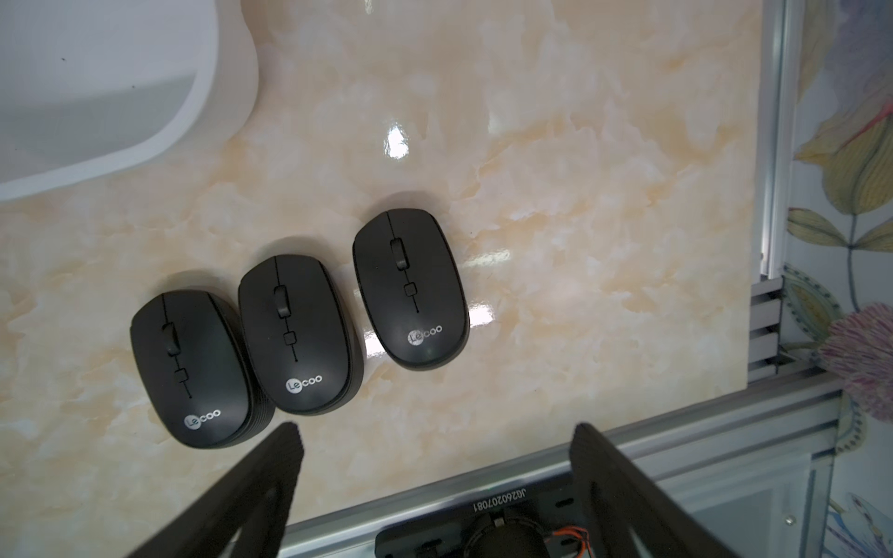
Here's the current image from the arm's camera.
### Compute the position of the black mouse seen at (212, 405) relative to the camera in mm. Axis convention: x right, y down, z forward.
[-126, 72, 176]

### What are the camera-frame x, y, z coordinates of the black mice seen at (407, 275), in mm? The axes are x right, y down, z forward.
[-16, 4, 176]

